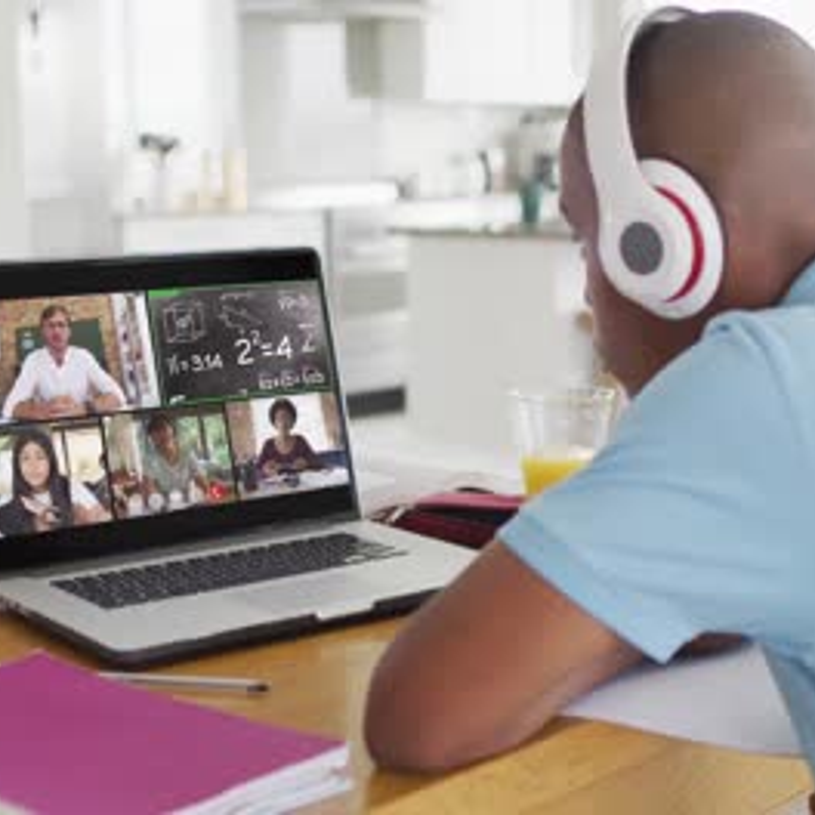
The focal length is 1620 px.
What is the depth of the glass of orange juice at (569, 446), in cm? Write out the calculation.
Edges: (533, 392), (533, 496)
Actual size ~ 9.9 cm
Size in pixels = 496 - 392 = 104 px
Depth = focal length * actual size / size in pixels = 1620 * 9.9 / 104 = 154.2 cm
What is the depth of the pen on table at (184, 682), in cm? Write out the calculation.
Edges: (102, 675), (269, 688)
Actual size ~ 11.4 cm
Size in pixels = sqrt((269 - 102)**2 + (688 - 675)**2) = 168 px
Depth = focal length * actual size / size in pixels = 1620 * 11.4 / 168 = 109.9 cm
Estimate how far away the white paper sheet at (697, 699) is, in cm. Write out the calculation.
Edges: (568, 708), (800, 751)
Actual size ~ 15.9 cm
Size in pixels = sqrt((800 - 568)**2 + (751 - 708)**2) = 236 px
Depth = focal length * actual size / size in pixels = 1620 * 15.9 / 236 = 109.1 cm
